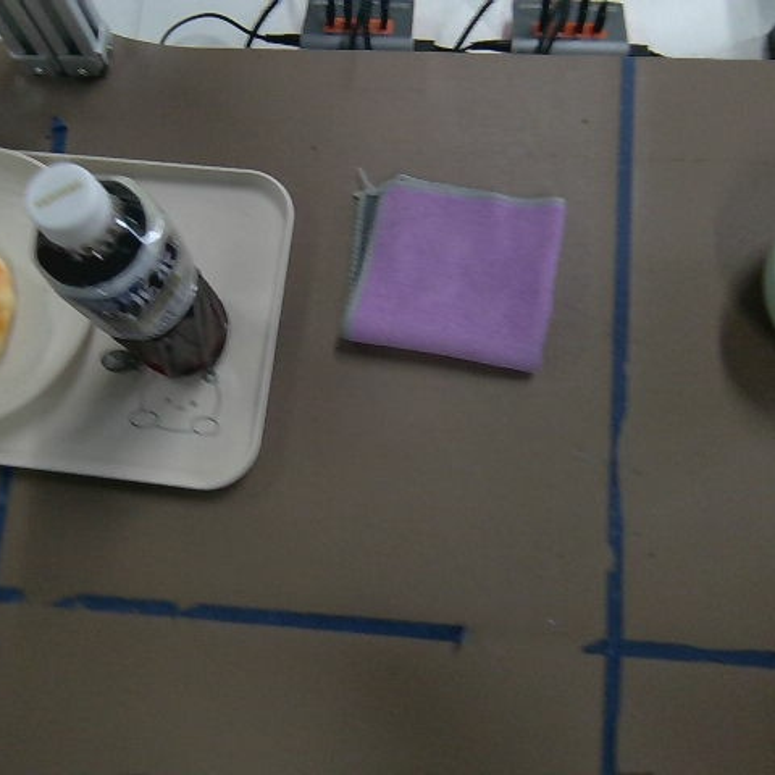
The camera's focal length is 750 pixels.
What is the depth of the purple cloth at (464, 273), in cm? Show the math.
Real size ≈ 12.9 cm
Opposite edges: (356, 257), (553, 286)
Size in pixels = sqrt((553 - 356)^2 + (286 - 257)^2) = 199 px
Distance from the camera = focal length * real size / size in pixels = 750 * 12.9 / 199 = 48.6 cm
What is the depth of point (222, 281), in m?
0.510
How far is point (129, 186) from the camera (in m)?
0.367
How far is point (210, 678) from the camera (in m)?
0.462
